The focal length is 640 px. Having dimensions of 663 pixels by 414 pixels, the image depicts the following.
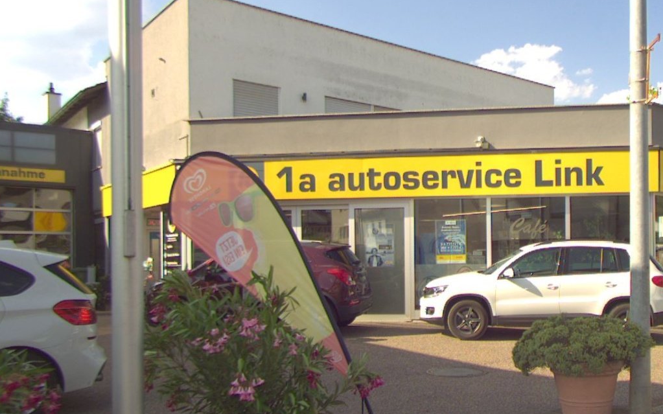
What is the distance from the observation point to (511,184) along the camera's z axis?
12.4 m

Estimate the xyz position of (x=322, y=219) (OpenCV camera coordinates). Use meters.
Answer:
(-0.25, 0.41, 22.51)

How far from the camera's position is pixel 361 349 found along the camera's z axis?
31.5 feet

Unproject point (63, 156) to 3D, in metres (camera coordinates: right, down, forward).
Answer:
(-7.90, -1.40, 21.03)

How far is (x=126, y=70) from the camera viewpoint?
3078mm

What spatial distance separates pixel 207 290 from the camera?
382 cm

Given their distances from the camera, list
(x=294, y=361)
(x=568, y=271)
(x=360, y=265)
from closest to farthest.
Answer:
1. (x=294, y=361)
2. (x=568, y=271)
3. (x=360, y=265)

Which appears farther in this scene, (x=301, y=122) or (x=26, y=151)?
(x=26, y=151)

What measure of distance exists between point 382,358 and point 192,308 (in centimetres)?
589

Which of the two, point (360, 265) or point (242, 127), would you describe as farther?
point (242, 127)

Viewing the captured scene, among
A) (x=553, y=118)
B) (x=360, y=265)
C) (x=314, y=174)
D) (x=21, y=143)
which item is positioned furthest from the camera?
(x=21, y=143)

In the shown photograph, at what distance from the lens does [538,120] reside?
12.5 m

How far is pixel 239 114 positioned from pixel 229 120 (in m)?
1.05

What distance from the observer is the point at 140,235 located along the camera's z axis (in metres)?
3.09

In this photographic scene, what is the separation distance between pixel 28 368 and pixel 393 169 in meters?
8.25

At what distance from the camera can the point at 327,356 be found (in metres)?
8.95

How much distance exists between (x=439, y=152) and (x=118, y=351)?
6.71 metres

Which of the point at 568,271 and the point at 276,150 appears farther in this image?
the point at 276,150

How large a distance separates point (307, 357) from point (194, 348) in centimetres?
200

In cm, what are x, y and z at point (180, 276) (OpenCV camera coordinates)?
(-84, 38, 380)

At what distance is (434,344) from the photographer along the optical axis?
32.4 ft

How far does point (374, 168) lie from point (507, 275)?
3925 millimetres

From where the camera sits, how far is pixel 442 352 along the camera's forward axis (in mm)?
9175
